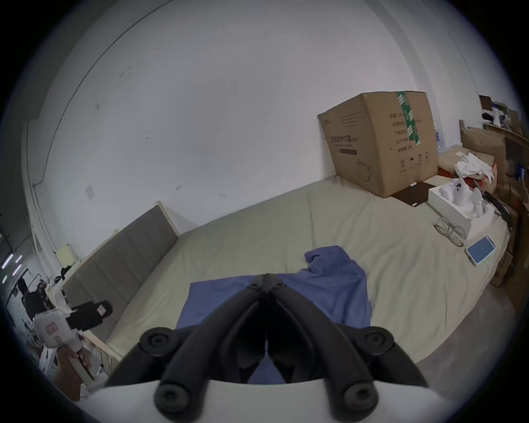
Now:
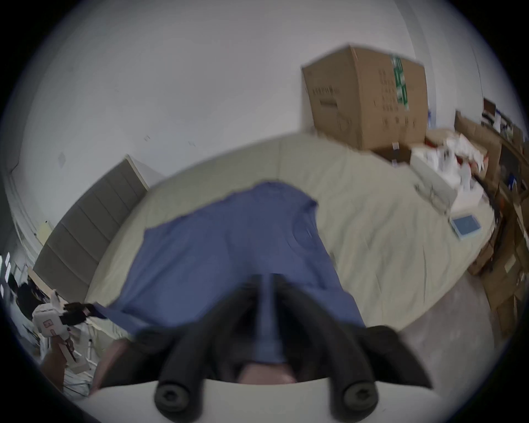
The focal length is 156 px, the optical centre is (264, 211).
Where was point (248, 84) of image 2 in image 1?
[273, 137]
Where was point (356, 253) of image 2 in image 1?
[389, 298]
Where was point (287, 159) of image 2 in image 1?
[318, 213]
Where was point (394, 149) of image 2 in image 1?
[412, 188]
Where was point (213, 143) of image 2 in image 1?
[243, 196]
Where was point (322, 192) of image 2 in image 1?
[356, 244]
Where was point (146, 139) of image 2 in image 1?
[177, 189]
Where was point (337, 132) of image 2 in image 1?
[360, 180]
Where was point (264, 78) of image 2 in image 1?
[286, 131]
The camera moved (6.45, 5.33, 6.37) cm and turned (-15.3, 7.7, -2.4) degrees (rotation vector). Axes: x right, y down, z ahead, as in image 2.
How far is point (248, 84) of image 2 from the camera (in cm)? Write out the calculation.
Same point in image 1: (273, 137)
Lens distortion: too large to triangulate
Depth by eye ~ 81.5 cm
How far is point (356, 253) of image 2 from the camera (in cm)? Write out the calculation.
Same point in image 1: (389, 298)
Lens distortion: too large to triangulate
Depth by eye ~ 26.8 cm
